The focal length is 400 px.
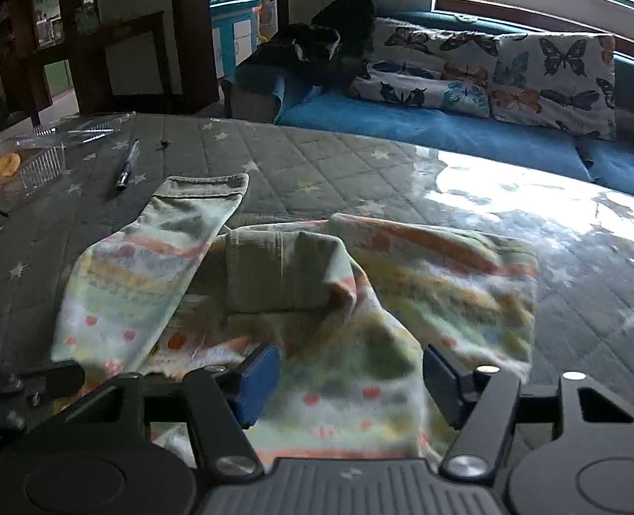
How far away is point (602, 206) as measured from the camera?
35.9 cm

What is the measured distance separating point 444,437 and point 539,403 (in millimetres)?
130

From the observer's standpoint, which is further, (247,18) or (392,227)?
(247,18)

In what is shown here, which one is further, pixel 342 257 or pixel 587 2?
pixel 587 2

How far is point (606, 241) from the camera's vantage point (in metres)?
0.31

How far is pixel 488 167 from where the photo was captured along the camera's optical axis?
42.5 centimetres

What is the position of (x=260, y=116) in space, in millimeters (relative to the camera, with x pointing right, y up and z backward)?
(-214, 516, -1384)

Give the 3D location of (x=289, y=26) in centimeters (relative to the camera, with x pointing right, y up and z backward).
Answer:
(-12.8, 94.2, -142.0)

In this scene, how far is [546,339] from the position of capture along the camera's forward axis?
235 mm

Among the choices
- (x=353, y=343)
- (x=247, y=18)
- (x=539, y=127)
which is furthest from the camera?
(x=247, y=18)

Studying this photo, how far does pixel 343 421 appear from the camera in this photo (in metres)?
0.20

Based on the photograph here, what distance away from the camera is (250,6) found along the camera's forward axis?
9.963 ft

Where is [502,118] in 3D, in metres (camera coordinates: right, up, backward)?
(0.754, 0.575, -1.428)

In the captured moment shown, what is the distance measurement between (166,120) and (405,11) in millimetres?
1586

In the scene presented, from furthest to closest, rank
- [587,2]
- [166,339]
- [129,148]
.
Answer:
[587,2], [129,148], [166,339]

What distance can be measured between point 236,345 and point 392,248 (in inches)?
5.37

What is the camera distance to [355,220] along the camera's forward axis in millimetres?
315

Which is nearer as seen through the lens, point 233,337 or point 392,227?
point 233,337

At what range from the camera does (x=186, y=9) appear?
2.14 metres

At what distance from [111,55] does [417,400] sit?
3288 millimetres

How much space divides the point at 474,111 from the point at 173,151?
1.33 m

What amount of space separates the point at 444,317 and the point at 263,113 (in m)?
1.28

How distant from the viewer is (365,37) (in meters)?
1.62
